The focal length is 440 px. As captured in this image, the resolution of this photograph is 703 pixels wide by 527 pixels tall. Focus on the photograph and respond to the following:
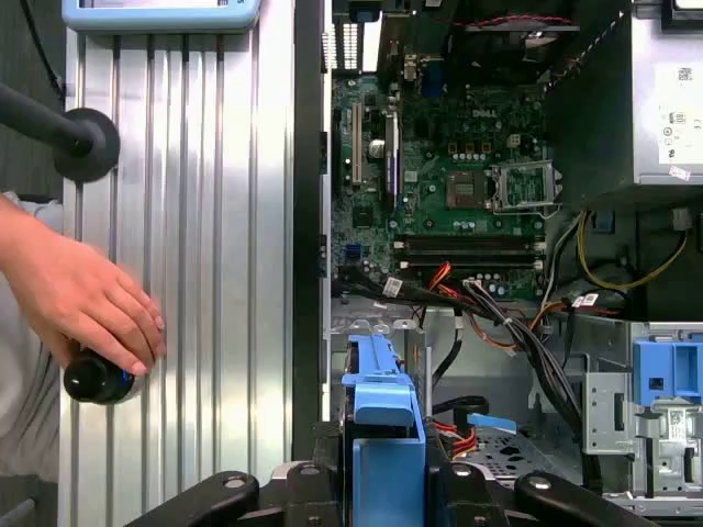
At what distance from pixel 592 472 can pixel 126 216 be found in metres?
0.52

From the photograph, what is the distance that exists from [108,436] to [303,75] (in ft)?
1.44

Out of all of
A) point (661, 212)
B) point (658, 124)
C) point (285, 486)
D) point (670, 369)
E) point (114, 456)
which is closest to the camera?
point (285, 486)

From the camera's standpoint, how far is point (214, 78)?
19.40 inches

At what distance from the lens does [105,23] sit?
1.550 ft

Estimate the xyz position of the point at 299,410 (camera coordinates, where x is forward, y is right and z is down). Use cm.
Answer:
(30.9, -3.5, 10.1)

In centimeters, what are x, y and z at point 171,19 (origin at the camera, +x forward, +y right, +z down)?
(47.1, -19.4, -27.2)

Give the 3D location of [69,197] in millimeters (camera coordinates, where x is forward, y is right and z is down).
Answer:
(491, -318, -81)

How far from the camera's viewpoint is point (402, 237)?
0.46m

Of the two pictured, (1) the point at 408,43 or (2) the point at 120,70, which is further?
(2) the point at 120,70

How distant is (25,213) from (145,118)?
0.16 metres

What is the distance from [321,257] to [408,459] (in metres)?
0.21

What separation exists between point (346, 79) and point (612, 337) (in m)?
0.36

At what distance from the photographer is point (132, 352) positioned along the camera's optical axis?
1.480 ft

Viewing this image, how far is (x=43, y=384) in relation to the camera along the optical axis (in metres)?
0.67

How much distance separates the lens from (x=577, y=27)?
34.2 cm

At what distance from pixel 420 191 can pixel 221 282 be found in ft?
0.79

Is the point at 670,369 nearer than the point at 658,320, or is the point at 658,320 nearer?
the point at 670,369

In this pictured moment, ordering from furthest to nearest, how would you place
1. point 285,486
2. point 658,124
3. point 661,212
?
point 661,212 → point 658,124 → point 285,486

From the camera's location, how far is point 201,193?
0.49m

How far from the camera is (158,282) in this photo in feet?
1.60

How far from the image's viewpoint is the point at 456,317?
423 millimetres

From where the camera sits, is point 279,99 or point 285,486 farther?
point 279,99
